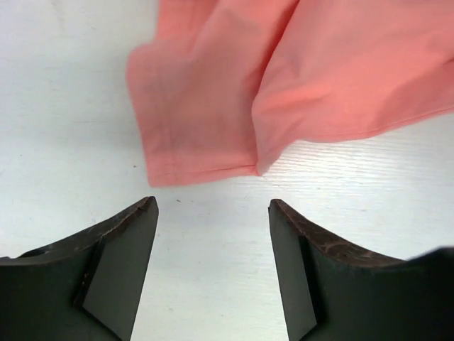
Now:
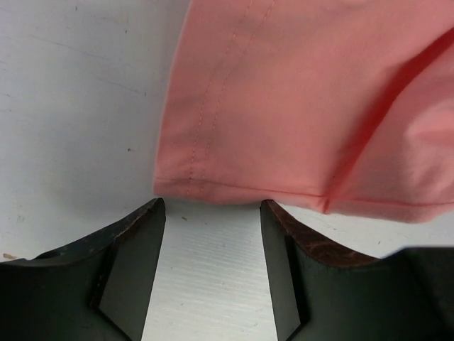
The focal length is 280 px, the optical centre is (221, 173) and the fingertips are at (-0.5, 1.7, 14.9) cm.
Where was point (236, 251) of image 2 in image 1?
[221, 217]
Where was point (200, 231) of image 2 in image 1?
[191, 208]
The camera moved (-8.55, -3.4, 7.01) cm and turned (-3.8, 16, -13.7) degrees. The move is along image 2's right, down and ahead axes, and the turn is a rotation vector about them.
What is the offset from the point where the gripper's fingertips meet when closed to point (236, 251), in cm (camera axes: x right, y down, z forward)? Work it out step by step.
Match in image 1: (221, 217)
Lens distortion: small
Without the rotation = (221, 217) rotated by (3.8, -16, 13.7) degrees = (133, 189)
Shift in x = 133 - 236 = -103 px
Pixels from centre = 133 - 221 = -88 px
Depth = (focal length * move right - pixels from centre * move ahead) / shift = (280 * (-8.55) - (-88) * 7.01) / (-103) = (-2394 - (-616.88)) / (-103) = -1777.12 / (-103) = 17.3 cm
Right of the camera = (x - centre x) * depth / focal length = (236 - 221) * 17.3 / 280 = 0.9 cm
Down from the camera = (y - centre y) * depth / focal length = (251 - 173) * 17.3 / 280 = 4.8 cm
From the fingertips = (right, down, depth) - fingertips = (0.9, 4.8, 17.3) - (-0.5, 1.7, 14.9) = (1.4, 3.1, 2.4) cm
Between the fingers? no
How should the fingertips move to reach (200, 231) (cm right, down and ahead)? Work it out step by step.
Match in image 1: (191, 208)
Lens distortion: small
Without the rotation = (191, 208) rotated by (3.8, -16, 13.7) degrees = (102, 173)
Shift in x = 102 - 200 = -98 px
Pixels from centre = 102 - 221 = -119 px
Depth = (focal length * move right - pixels from centre * move ahead) / shift = (280 * (-8.55) - (-119) * 7.01) / (-98) = (-2394 - (-834.19)) / (-98) = -1559.81 / (-98) = 15.9 cm
Right of the camera = (x - centre x) * depth / focal length = (200 - 221) * 15.9 / 280 = -1.2 cm
Down from the camera = (y - centre y) * depth / focal length = (231 - 173) * 15.9 / 280 = 3.3 cm
From the fingertips = (right, down, depth) - fingertips = (-1.2, 3.3, 15.9) - (-0.5, 1.7, 14.9) = (-0.7, 1.6, 1.0) cm
Between the fingers? maybe
